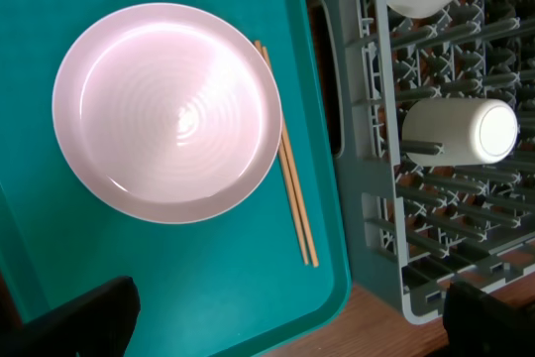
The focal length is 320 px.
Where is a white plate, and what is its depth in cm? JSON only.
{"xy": [166, 104], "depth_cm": 28.7}
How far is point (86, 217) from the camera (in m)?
0.281
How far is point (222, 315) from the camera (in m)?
0.338
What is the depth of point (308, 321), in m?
0.369
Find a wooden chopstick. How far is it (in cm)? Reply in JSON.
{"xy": [287, 162], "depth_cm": 33.7}
